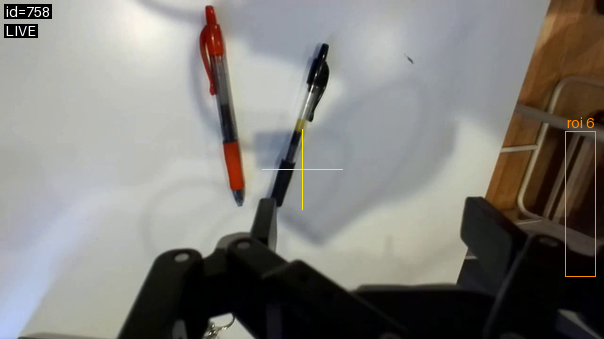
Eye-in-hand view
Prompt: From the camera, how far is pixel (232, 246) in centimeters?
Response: Roughly 11.4 centimeters

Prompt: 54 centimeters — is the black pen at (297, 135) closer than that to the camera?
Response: Yes

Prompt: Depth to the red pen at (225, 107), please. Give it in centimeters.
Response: Roughly 23.8 centimeters

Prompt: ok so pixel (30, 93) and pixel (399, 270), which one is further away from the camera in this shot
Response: Pixel (399, 270)

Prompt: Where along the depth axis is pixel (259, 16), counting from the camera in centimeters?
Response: Roughly 22.9 centimeters

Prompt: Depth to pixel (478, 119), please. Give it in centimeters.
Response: Roughly 29.0 centimeters

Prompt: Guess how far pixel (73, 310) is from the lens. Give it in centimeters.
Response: Roughly 28.8 centimeters

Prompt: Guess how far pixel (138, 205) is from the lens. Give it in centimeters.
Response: Roughly 26.3 centimeters

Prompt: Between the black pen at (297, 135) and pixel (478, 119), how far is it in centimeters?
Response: Roughly 15.5 centimeters

